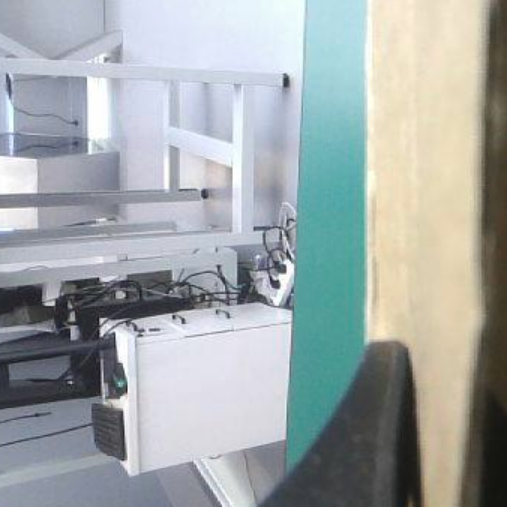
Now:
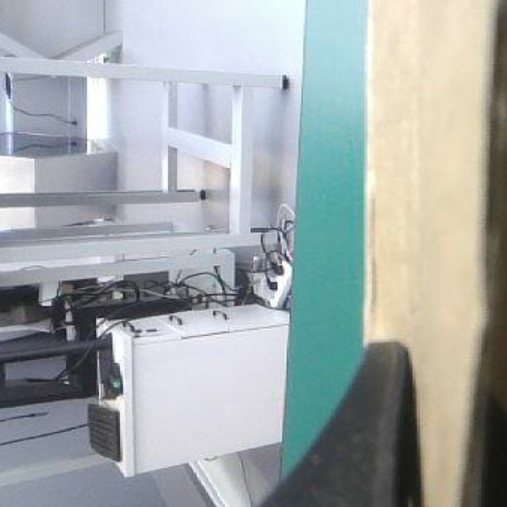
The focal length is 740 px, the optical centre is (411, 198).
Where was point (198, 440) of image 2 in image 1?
[202, 438]
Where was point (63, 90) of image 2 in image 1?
[64, 90]
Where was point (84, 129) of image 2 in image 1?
[85, 129]
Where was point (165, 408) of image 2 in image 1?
[169, 407]
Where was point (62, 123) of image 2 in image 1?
[63, 123]
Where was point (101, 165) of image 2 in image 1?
[102, 165]
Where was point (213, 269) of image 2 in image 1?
[216, 267]
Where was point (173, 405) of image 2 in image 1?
[176, 404]
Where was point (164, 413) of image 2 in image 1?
[168, 412]
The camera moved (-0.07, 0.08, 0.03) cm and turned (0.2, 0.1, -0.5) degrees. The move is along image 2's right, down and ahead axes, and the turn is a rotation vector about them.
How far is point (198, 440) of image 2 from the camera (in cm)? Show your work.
Same point in image 1: (202, 438)
Lens distortion: small
With the camera's turn undone = (202, 438) rotated by (-0.2, -0.1, 0.5) degrees = (198, 439)
Shift in y = 439 − 440 = -1 px, too small to triangulate
Depth ≈ 252.9 cm
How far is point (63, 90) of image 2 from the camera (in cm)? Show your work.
Same point in image 1: (64, 90)
Lens distortion: small
With the camera's turn undone = (64, 90) rotated by (-0.2, -0.1, 0.5) degrees = (64, 90)
Shift in x = 64 − 63 = 1 px, too small to triangulate
Depth ≈ 430.2 cm
